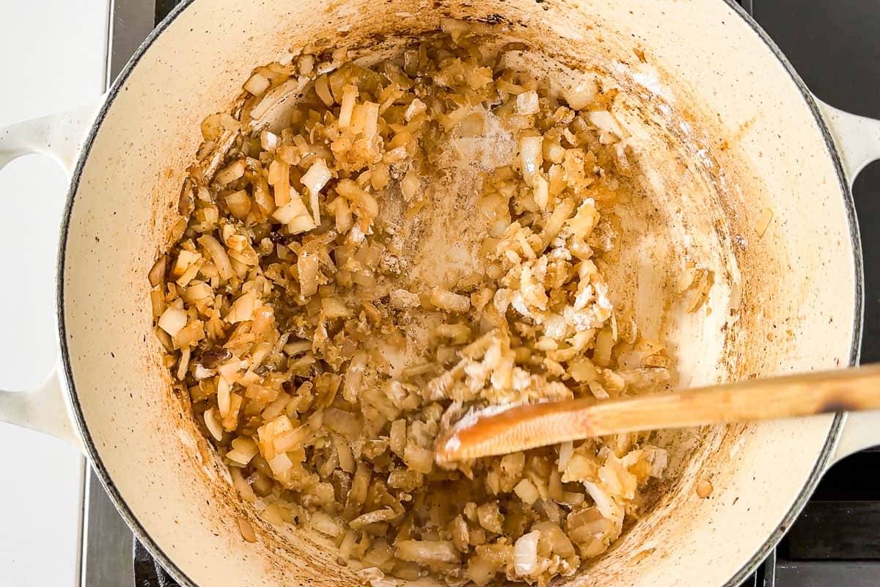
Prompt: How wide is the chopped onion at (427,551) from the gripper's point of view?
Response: About 0.8 cm

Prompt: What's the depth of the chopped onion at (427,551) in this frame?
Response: About 37.5 cm

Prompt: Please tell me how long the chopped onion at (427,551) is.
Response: About 2.2 cm

